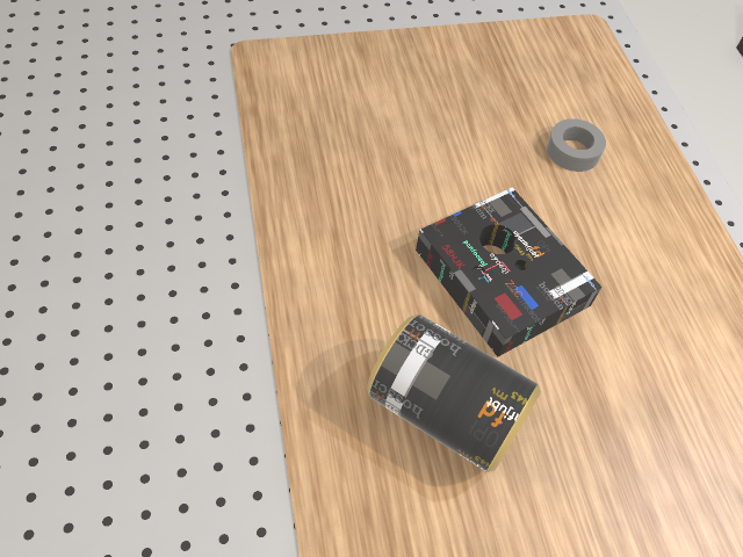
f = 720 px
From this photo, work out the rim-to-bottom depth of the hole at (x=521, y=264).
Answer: 0.7 centimetres.
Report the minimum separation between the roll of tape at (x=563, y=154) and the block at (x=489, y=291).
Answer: 8.3 centimetres.
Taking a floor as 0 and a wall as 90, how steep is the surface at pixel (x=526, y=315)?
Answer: 0 degrees.
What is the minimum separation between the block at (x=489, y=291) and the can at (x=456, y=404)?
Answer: 3.0 centimetres.
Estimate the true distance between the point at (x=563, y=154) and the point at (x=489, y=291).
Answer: 19.7 centimetres.
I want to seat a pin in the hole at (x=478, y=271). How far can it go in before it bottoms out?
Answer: 0.3 centimetres.
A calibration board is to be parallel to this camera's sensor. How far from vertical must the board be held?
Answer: 56 degrees.
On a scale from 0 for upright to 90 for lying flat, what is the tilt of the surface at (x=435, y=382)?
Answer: 62 degrees.
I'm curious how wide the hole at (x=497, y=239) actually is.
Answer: 3.3 centimetres.
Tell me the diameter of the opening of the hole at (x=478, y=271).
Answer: 1.2 centimetres.
